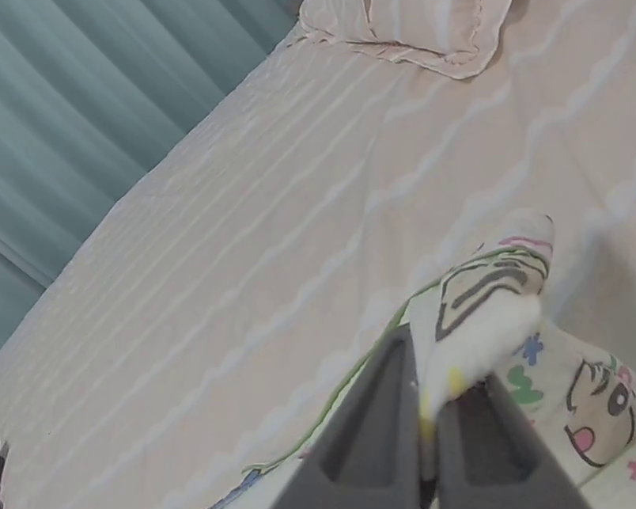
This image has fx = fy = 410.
Between the spot at 154,236 and the spot at 440,172, which is at greater depth?
[A] the spot at 440,172
[B] the spot at 154,236
[B]
Between the spot at 346,248 and the spot at 460,442, which is at greater depth?
[A] the spot at 460,442
[B] the spot at 346,248
[B]
Between the spot at 123,442 and the spot at 127,20, which is at greater depth?
[A] the spot at 127,20
[B] the spot at 123,442
[A]
What is the depth value of the spot at 415,100?
[A] 35.6 cm
[B] 77.2 cm
[A]
Can you measure the spot at 460,442 to the spot at 127,20?
[A] 216.9 cm
[B] 152.0 cm
[B]
Could you work out the distance between the spot at 154,236 and the spot at 346,248?
[A] 51.0 cm
[B] 85.7 cm
[A]
What's the length of the vector from the spot at 440,172 to the spot at 415,100?
[A] 21.1 cm
[B] 11.5 cm
[C] 38.7 cm
[B]
